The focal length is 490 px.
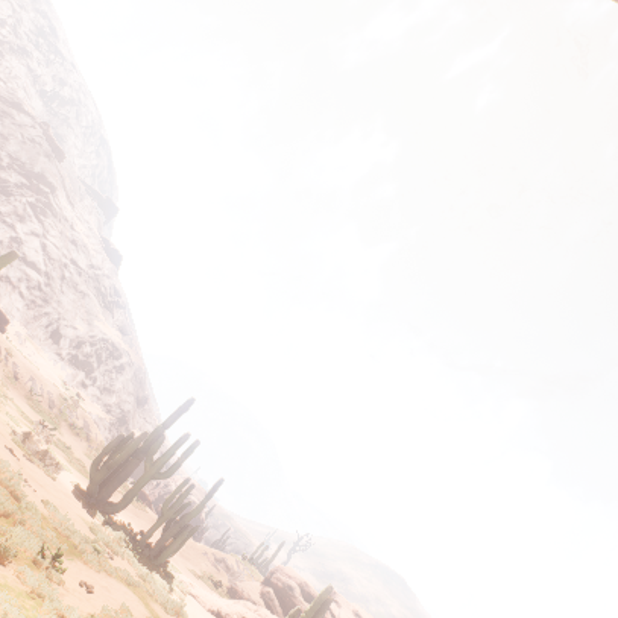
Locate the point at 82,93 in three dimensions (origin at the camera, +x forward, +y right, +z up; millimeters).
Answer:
(80562, -36581, 34617)

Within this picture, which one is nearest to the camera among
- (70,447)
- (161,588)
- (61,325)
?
(161,588)

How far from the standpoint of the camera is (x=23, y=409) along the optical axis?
83.9ft

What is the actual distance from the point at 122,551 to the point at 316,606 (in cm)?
628

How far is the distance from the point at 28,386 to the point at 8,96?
47590 mm

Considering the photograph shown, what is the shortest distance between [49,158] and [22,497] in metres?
56.8

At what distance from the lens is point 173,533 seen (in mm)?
17930

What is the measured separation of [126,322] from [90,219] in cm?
1477

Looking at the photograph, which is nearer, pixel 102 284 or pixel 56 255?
pixel 56 255

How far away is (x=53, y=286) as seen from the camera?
158ft

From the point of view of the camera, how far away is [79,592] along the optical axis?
9.23m

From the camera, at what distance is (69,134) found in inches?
2909

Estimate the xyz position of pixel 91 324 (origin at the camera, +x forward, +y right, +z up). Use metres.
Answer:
(50.83, -22.57, -1.74)

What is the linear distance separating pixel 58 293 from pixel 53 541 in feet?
142

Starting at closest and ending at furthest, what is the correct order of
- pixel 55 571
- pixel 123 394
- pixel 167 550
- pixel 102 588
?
pixel 55 571 → pixel 102 588 → pixel 167 550 → pixel 123 394

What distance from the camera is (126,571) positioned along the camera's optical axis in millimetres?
12559

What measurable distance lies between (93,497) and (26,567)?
11911 mm

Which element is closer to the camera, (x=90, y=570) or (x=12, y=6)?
(x=90, y=570)

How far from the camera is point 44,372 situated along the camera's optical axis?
3882 centimetres

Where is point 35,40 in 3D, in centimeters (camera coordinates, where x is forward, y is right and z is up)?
(7276, -3970, 3881)

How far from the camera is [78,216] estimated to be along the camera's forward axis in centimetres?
6162

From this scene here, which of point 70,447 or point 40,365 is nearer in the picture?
point 70,447

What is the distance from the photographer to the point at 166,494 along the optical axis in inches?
1920
